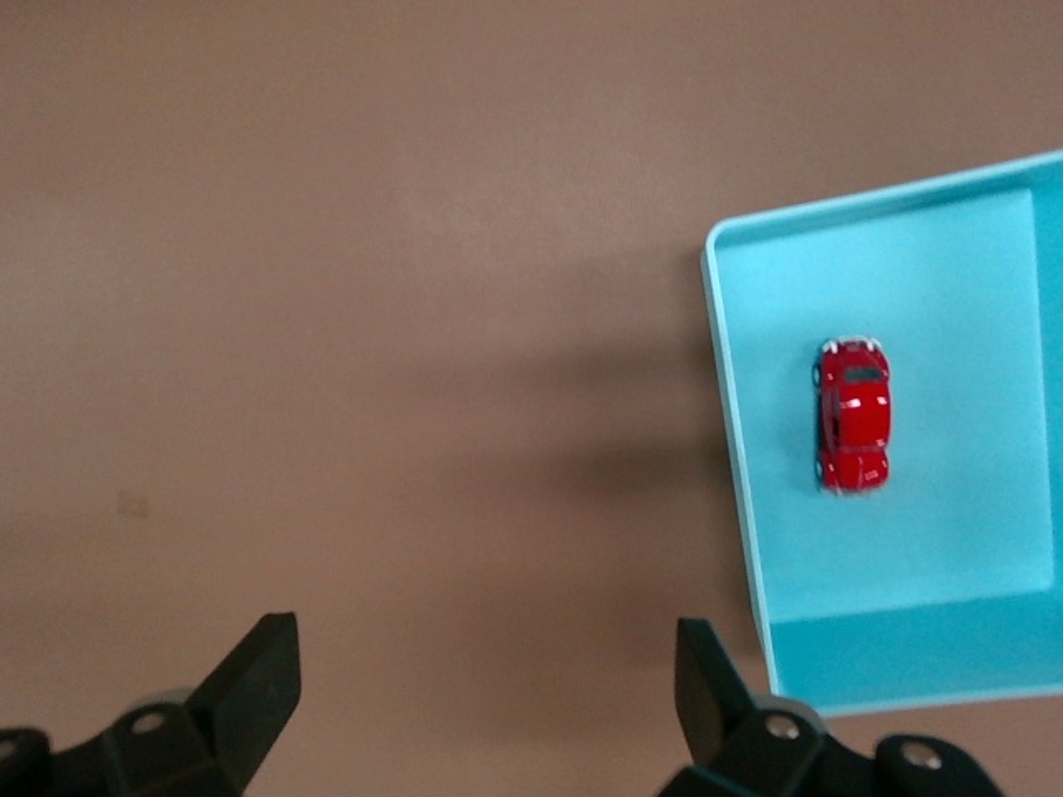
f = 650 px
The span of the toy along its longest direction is 0.108 metres.
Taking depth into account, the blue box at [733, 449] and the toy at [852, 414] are 0.089 metres apart.
